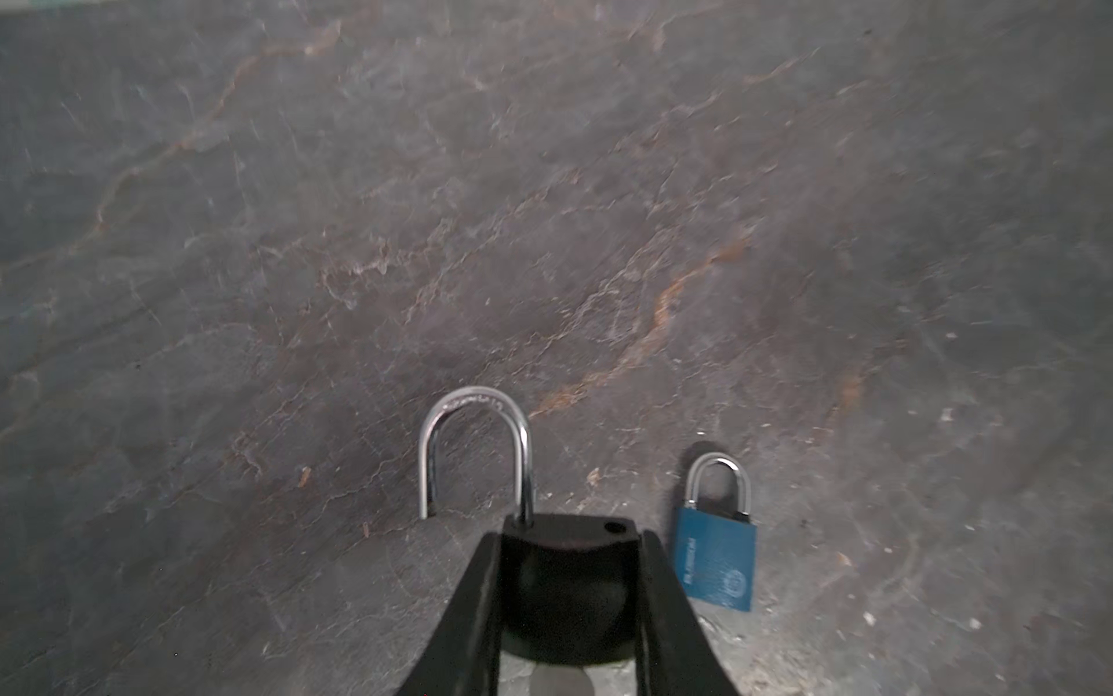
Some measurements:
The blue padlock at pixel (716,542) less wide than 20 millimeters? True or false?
False.
